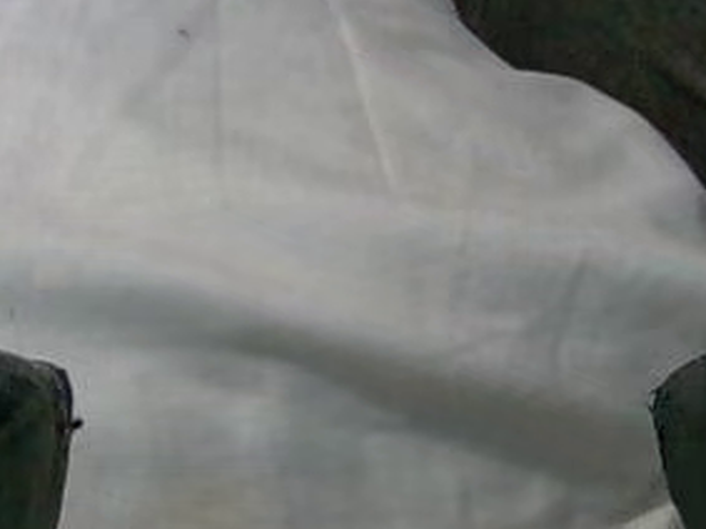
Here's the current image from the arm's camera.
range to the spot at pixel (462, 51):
29.4 centimeters
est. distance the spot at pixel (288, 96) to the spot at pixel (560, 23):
19.7 centimeters
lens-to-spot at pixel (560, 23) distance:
39.9 centimeters
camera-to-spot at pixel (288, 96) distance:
23.4 centimeters
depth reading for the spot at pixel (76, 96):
22.2 centimeters
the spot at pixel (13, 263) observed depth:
18.5 centimeters
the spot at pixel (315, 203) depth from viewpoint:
20.1 centimeters
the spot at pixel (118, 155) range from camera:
20.7 centimeters
